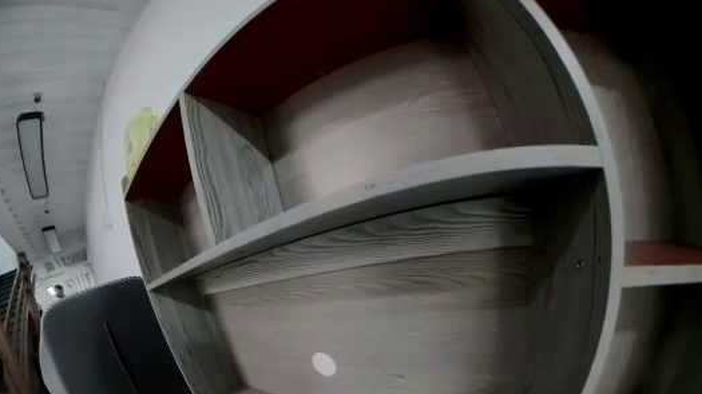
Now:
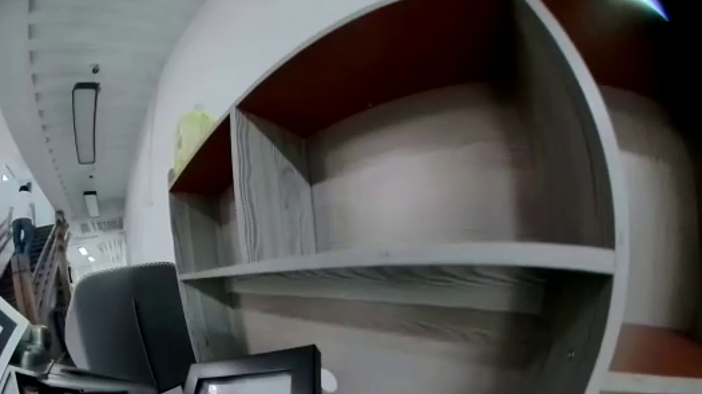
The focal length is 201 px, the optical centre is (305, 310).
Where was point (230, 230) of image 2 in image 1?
[195, 228]
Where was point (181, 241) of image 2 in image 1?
[144, 248]
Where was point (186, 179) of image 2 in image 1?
[141, 182]
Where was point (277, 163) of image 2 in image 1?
[234, 142]
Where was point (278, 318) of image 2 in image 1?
[260, 310]
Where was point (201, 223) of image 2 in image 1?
[163, 228]
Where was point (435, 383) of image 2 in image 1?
[438, 340]
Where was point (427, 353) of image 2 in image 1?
[423, 309]
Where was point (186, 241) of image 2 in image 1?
[149, 247]
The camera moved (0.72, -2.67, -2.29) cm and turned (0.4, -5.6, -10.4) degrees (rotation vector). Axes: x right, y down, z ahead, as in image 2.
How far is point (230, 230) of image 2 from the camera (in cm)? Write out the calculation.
Same point in image 1: (195, 228)
Lens distortion: too large to triangulate
Depth ≈ 46.8 cm
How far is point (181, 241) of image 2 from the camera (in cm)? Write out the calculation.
Same point in image 1: (144, 248)
Lens distortion: too large to triangulate
Depth ≈ 42.1 cm
